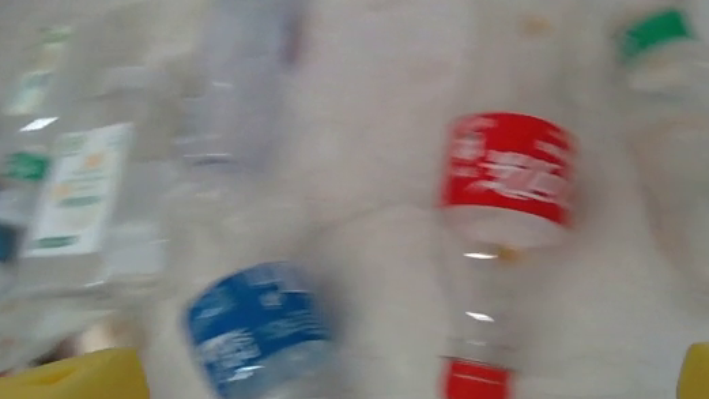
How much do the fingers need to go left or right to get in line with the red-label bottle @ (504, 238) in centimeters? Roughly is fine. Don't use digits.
Right four centimetres
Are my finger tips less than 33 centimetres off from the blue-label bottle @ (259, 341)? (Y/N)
Y
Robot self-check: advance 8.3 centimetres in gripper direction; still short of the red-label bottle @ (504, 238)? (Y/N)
Y
